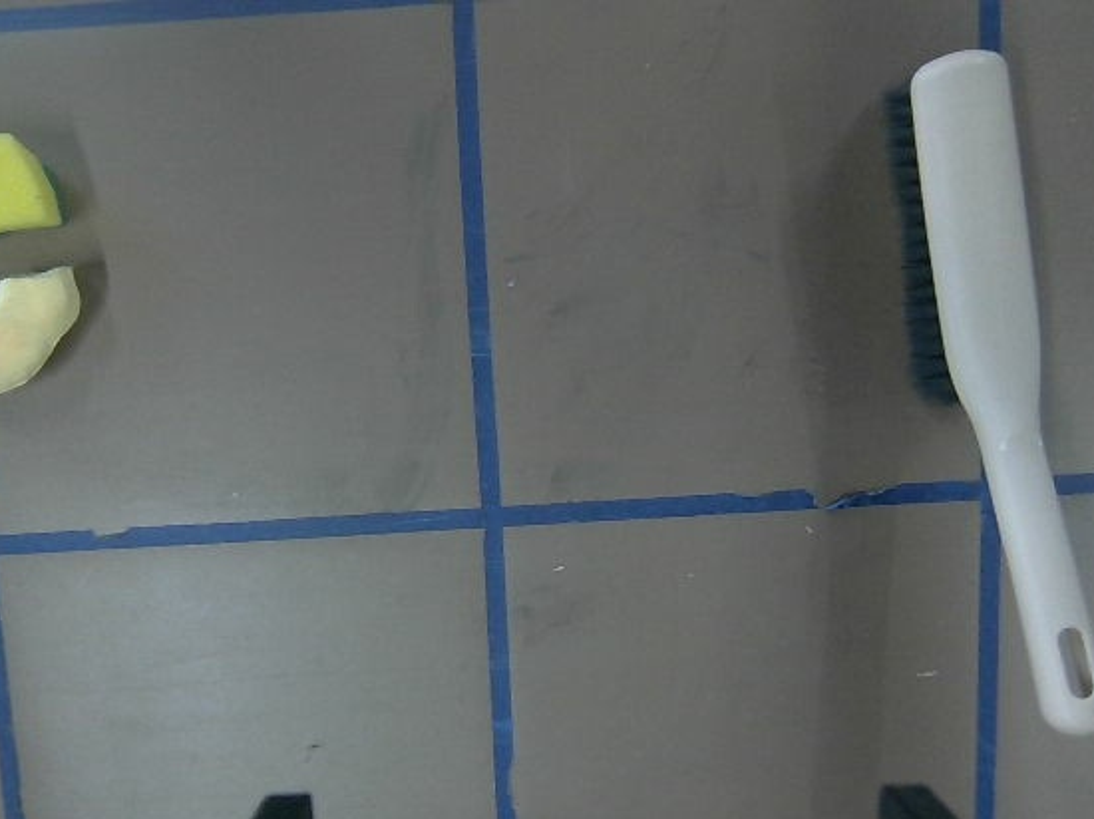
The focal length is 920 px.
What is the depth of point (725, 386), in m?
0.432
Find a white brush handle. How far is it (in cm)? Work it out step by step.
Pixel: (963, 104)
Opposite edges: (951, 54), (1059, 727)
Size in pixels = sqrt((1059 - 951)^2 + (727 - 54)^2) = 682 px
True size: about 27.3 cm
Depth = focal length * true size / size in pixels = 920 * 27.3 / 682 = 36.8 cm
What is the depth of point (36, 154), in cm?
41.9
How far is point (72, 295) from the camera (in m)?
0.414
